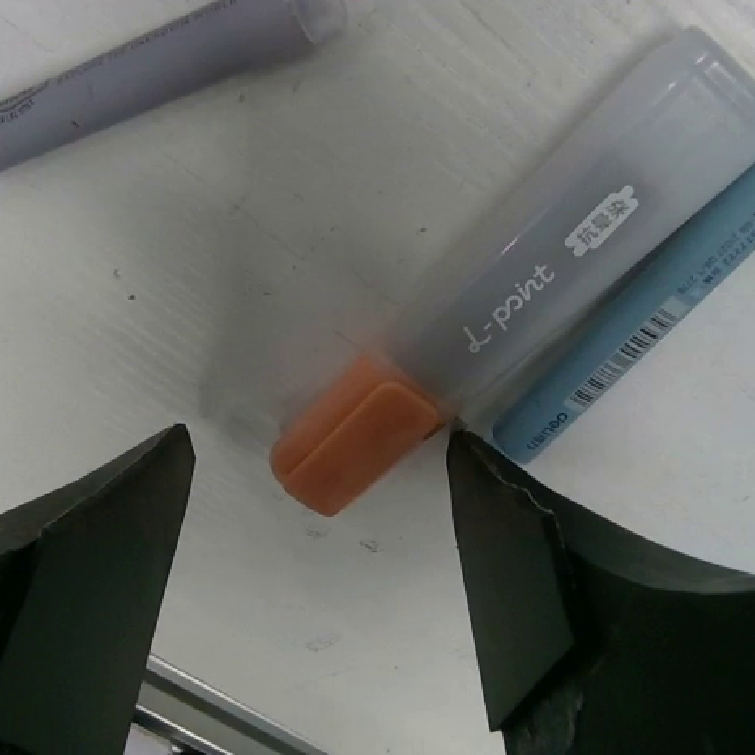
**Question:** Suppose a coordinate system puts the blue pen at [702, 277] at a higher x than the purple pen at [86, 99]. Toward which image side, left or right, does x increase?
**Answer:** Right

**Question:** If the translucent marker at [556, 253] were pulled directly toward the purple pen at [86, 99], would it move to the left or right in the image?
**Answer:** Left

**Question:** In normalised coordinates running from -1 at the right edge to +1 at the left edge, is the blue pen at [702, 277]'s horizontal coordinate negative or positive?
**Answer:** Negative

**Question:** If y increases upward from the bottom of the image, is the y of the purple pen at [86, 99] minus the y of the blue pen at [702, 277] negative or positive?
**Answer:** Positive

